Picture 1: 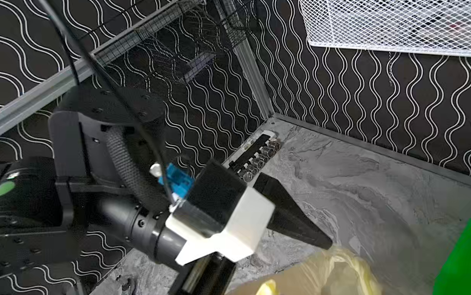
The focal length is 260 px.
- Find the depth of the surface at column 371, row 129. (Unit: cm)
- Around 62.1 cm.
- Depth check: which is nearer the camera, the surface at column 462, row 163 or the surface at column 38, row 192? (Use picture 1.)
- Should be the surface at column 38, row 192.
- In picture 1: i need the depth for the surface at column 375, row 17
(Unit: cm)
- About 31.9 cm from the camera.
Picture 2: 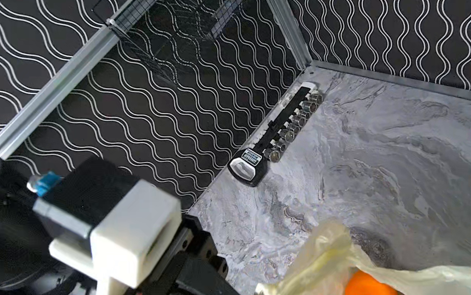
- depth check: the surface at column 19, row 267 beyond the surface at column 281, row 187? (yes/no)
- No.
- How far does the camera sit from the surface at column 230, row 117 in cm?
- That's 79.0 cm.
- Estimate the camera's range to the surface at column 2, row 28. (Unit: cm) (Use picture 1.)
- That's 54.0 cm.
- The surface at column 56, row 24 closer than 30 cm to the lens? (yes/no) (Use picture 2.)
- No.
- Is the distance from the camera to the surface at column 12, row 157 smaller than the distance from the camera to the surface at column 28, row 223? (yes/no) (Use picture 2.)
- No.
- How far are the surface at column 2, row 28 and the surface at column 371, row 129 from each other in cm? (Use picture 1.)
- approx 77.0 cm
